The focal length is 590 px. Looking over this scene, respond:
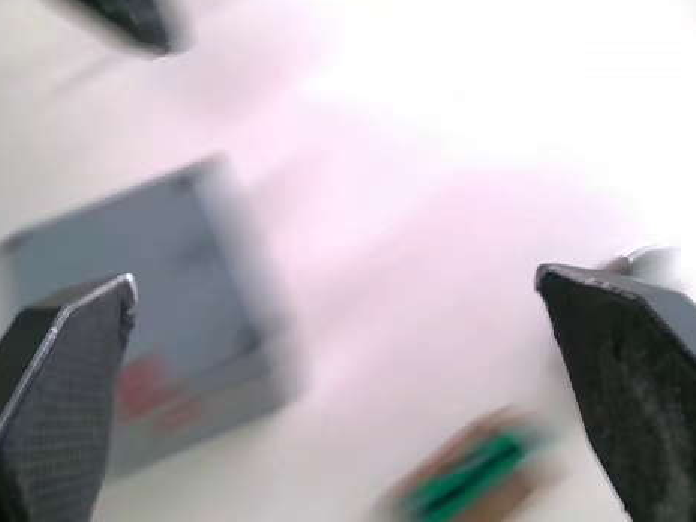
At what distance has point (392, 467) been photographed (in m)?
0.193

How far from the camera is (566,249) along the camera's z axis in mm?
231

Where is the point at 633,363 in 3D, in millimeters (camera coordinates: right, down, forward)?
(37, 13, 79)

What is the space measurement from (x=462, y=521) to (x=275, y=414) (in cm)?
6.9

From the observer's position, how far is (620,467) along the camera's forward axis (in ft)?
0.269

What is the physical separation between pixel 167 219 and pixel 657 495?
146 millimetres

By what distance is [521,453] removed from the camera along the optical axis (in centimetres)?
17.6

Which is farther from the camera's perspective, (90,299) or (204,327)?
(204,327)

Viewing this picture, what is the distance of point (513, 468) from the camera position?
0.174m

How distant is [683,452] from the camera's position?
0.070 metres

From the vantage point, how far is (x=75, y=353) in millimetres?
74

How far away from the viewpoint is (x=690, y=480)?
6.9cm

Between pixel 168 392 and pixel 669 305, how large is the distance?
0.403 feet

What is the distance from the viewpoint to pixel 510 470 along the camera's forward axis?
0.571ft

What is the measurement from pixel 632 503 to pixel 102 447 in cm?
7.3

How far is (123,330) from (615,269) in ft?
0.609

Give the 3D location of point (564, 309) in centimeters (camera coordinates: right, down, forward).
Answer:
(3.5, 0.8, 9.8)

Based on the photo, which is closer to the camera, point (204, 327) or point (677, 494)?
point (677, 494)

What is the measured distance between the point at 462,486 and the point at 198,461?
8.6 centimetres

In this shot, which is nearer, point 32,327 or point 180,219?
point 32,327

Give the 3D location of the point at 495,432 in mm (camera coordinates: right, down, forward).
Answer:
(46, 54, 189)
